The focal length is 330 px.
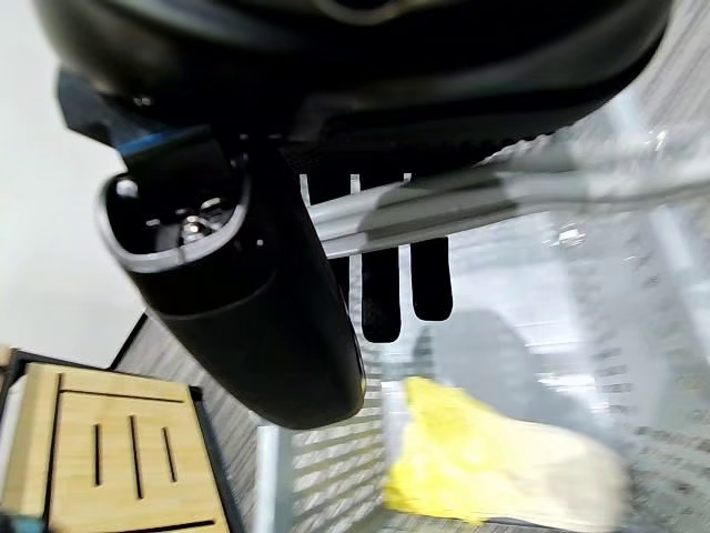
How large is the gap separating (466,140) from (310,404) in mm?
71

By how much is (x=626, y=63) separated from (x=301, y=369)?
81 mm

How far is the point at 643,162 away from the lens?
0.098 m

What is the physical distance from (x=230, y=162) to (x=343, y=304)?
0.044 m

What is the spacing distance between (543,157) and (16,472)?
1.111m

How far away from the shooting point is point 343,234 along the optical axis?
0.107 metres

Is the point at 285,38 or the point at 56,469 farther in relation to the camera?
the point at 56,469

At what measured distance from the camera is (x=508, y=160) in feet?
0.321

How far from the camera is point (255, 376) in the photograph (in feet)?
0.240

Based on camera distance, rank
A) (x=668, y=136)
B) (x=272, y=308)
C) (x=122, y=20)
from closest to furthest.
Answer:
(x=122, y=20) → (x=272, y=308) → (x=668, y=136)

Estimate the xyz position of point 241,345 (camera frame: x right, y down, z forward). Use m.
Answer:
(-0.022, 0.013, 0.065)

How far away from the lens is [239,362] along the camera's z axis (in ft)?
0.225

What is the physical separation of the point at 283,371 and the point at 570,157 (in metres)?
0.090

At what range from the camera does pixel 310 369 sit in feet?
0.251

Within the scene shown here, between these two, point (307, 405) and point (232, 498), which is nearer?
point (307, 405)

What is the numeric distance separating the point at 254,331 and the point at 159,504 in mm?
1063

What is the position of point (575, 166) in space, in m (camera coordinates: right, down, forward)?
(0.058, -0.030, 0.088)

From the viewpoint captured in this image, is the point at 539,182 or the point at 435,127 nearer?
the point at 435,127

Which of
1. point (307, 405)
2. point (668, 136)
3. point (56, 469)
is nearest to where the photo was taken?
point (307, 405)

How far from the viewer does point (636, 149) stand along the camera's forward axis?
0.091m

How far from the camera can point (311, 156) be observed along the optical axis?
0.069 m

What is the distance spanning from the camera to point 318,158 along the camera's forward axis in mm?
71

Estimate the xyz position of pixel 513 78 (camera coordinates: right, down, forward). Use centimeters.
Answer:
(2.3, -3.0, 5.0)
